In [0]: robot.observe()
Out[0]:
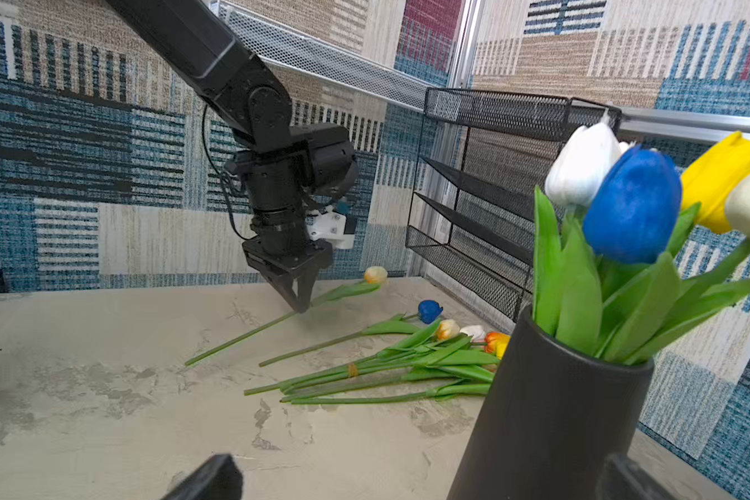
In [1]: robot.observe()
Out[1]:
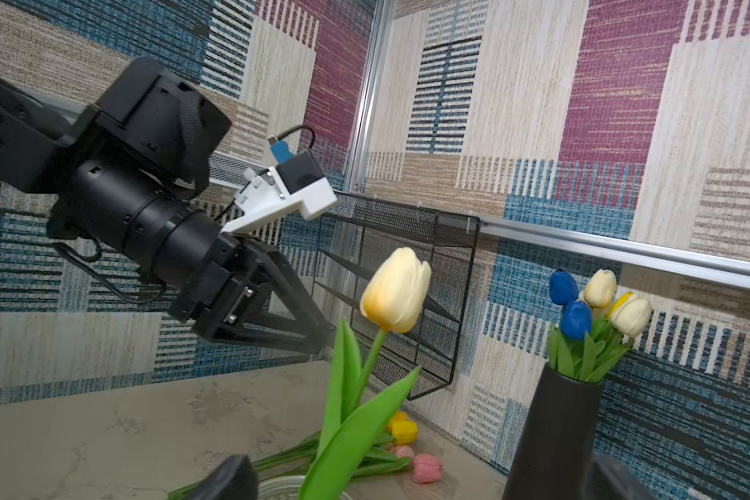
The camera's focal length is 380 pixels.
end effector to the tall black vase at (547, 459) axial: 251 mm
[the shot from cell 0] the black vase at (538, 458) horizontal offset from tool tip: right 63 mm
